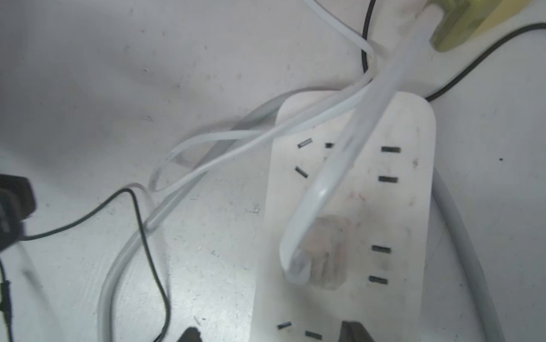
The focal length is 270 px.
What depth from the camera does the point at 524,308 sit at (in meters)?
0.154

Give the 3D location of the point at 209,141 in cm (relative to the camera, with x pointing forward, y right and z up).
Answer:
(17.0, -4.1, 1.7)

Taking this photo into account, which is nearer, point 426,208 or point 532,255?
point 426,208

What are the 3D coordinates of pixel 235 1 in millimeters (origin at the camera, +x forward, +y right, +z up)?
(179, -26, 104)

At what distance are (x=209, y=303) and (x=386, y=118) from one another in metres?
0.132

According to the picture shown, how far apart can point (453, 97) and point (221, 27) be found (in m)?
0.141

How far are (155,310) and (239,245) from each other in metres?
0.066

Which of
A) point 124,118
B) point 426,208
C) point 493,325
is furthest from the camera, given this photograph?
point 124,118

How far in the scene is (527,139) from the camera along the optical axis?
16.1 cm

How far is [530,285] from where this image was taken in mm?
155

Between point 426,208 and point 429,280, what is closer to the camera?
point 426,208

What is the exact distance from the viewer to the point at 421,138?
0.124 meters

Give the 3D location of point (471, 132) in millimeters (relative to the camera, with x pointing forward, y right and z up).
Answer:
(163, 104, 19)

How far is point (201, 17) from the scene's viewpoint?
7.06 inches

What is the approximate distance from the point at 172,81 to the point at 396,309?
0.169 meters

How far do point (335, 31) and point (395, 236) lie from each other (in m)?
0.116

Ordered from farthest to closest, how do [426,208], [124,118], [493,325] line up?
[124,118]
[493,325]
[426,208]

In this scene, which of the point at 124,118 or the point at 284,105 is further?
the point at 124,118

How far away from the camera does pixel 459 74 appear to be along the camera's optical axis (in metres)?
0.166

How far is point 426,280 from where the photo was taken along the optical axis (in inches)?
6.19

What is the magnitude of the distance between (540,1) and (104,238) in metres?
0.282

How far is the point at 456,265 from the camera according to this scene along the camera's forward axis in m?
0.157

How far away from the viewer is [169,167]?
0.558 ft
